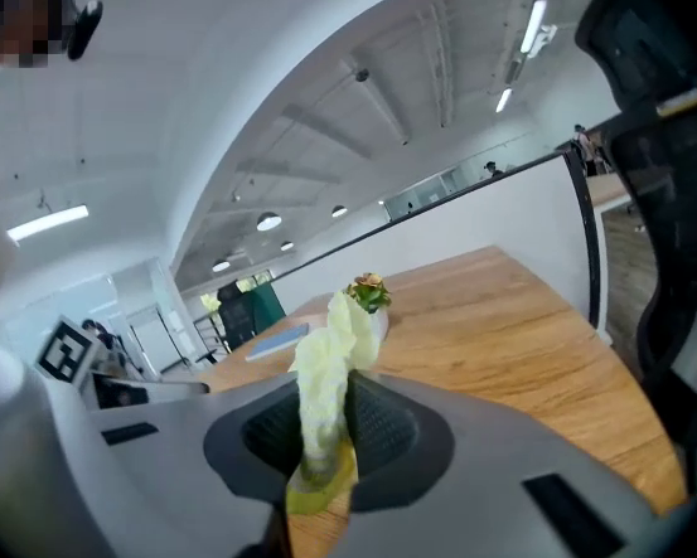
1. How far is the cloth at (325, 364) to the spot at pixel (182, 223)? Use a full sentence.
The vector from the cloth at (325, 364) to the spot at pixel (182, 223) has a length of 309.9 cm.
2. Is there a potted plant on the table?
Yes, there is a small plant in a white pot on the table.
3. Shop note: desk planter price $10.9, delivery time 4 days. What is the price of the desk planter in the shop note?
The desk planter is priced at $10.9.
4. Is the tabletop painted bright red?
No, it's wood-coloured.
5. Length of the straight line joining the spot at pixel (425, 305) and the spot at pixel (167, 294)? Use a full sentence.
The real-world distance between the spot at pixel (425, 305) and the spot at pixel (167, 294) is approximately 426.7 cm.
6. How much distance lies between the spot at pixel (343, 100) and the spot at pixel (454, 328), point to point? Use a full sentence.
From the spot at pixel (343, 100) to the spot at pixel (454, 328) it is 400.1 cm.
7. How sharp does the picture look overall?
The picture looks rather soft and slightly blurry, with little fine detail.
